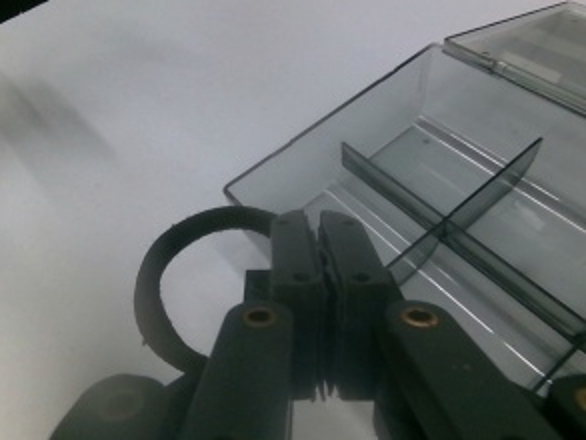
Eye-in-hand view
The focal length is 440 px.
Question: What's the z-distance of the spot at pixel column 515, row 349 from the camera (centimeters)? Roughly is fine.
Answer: 16 cm from the camera.

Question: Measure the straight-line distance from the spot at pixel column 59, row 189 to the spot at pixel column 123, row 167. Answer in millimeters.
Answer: It's about 40 mm.

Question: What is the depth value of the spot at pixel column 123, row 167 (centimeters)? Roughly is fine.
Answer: Somewhere near 25 cm.

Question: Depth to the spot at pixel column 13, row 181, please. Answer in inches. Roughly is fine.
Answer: Around 10 in.

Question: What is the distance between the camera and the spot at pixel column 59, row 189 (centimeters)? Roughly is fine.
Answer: Approximately 25 cm.

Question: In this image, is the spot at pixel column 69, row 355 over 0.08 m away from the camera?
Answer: yep

